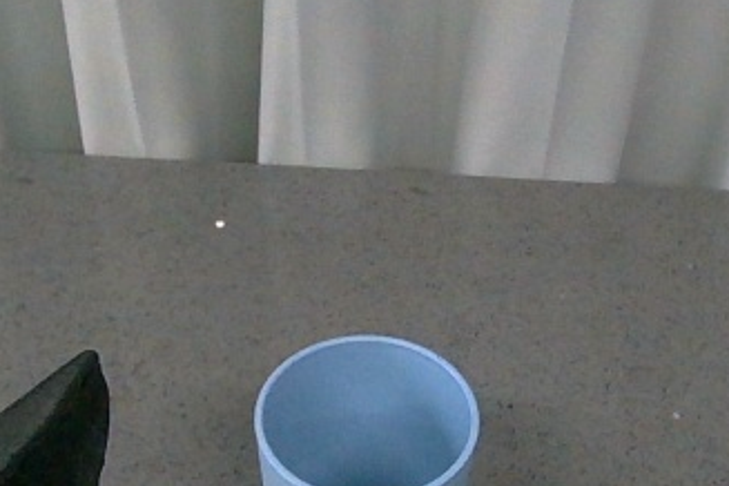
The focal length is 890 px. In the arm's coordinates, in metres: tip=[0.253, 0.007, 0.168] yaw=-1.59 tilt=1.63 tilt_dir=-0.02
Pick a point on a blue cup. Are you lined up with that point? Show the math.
Blue cup: at (366, 422)
Going straight down, the gripper lands: below the image
Error right in the image ≈ -0.011 m
Error up in the image ≈ 0.207 m
Image right, in the arm's axes = (cos(yaw), sin(yaw)) = (cos(-1.59), sin(-1.59)) = (-0.019, -1.000)
Image up, in the arm's axes = (-sin(yaw), cos(yaw)) = (1.000, -0.019)
Move = error right × image right + error up × image up = -0.011 × (-0.019, -1.000) + 0.207 × (1.000, -0.019) = (0.207, 0.007) m
New position = tip + move = (0.253, 0.007) + (0.207, 0.007) = (0.460, 0.014) m
Distance to move = √(0.207² + 0.007²) = 0.207 m
Lined up (within 0.02 m)? 0.207 ≥ 0.02, so no
